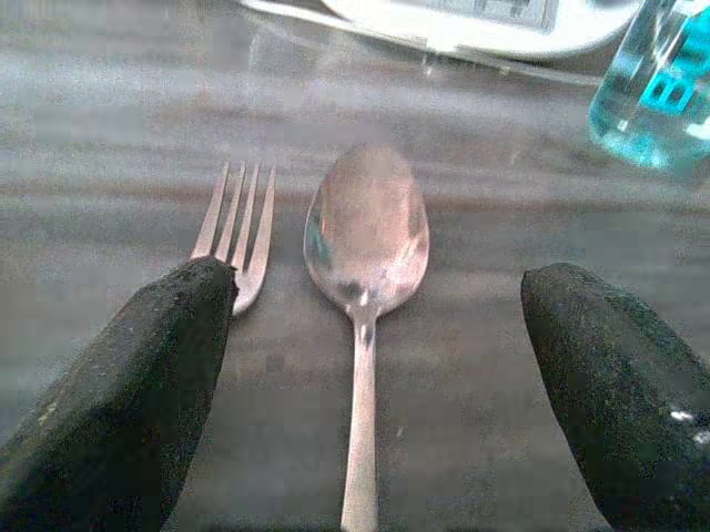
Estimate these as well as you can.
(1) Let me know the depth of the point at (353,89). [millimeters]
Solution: 264 mm
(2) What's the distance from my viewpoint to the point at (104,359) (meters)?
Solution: 0.063 m
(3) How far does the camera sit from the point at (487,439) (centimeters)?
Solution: 10.8 cm
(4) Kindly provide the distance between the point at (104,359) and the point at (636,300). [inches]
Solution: 3.4 in
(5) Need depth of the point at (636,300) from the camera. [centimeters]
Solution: 7.8 cm
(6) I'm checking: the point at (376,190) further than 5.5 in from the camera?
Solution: yes
